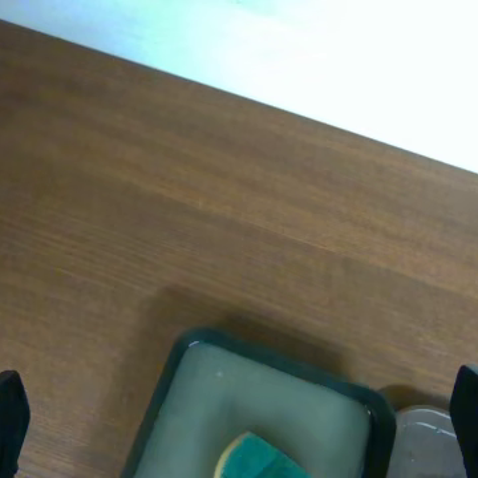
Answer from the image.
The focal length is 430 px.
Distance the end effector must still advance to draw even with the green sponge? 0.151 m ahead.
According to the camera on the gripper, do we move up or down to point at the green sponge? In the picture, down.
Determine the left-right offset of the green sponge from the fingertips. About 0.007 m to the right, I think.
